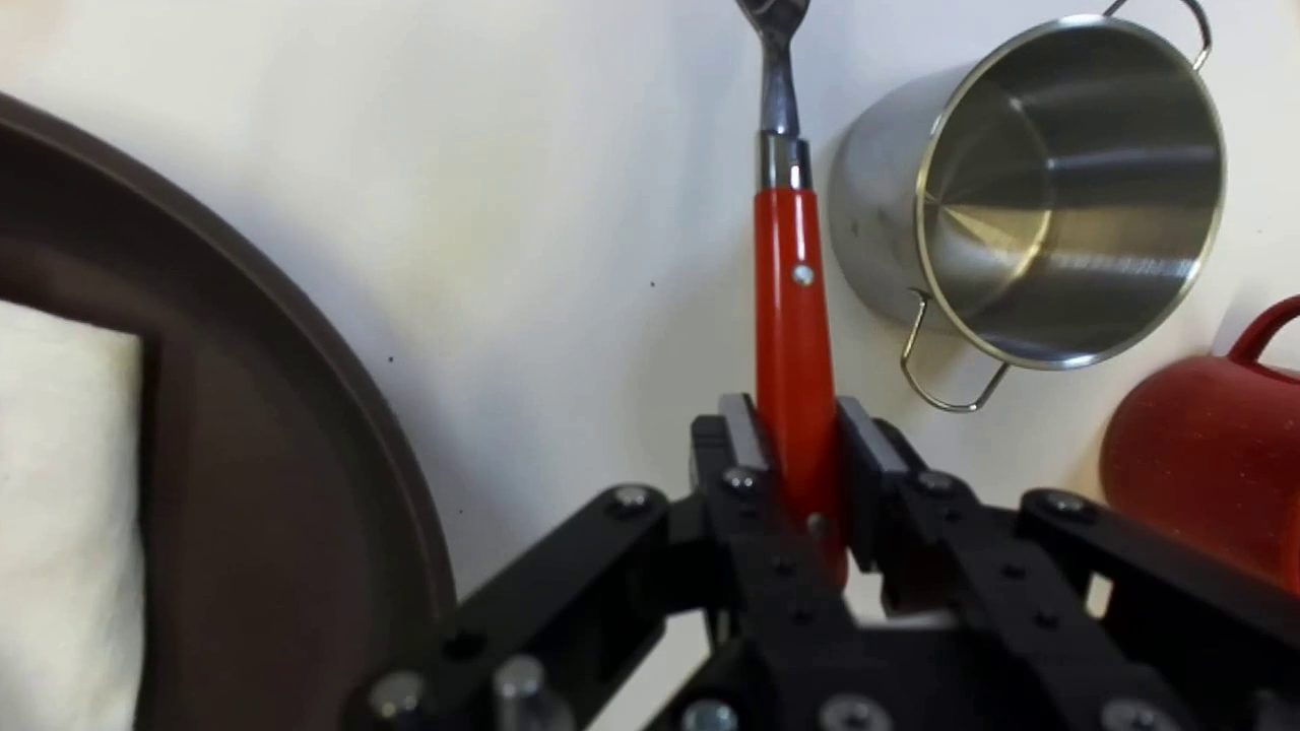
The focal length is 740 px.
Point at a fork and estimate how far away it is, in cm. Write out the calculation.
Location: (787, 294)
Edges: (754, 294), (825, 289)
Size in the image = sqrt((825 - 754)^2 + (294 - 289)^2) = 71 px
Actual size ≈ 1.6 cm
Depth = focal length * actual size / size in the image = 740 * 1.6 / 71 = 16.7 cm
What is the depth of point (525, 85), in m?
0.239
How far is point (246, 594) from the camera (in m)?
0.253
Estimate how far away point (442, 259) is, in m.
0.244
